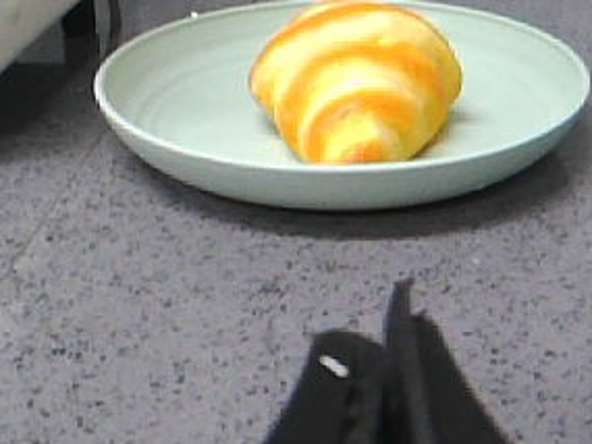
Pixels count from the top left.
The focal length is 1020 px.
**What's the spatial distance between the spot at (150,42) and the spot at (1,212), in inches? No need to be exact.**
Around 5 inches.

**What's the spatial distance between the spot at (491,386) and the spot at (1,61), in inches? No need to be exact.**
Around 9 inches.

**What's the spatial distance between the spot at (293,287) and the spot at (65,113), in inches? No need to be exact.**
Around 7 inches.

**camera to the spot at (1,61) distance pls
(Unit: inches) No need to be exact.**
Around 16 inches.

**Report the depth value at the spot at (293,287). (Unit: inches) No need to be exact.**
Around 13 inches.

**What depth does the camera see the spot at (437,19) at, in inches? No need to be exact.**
Around 19 inches.

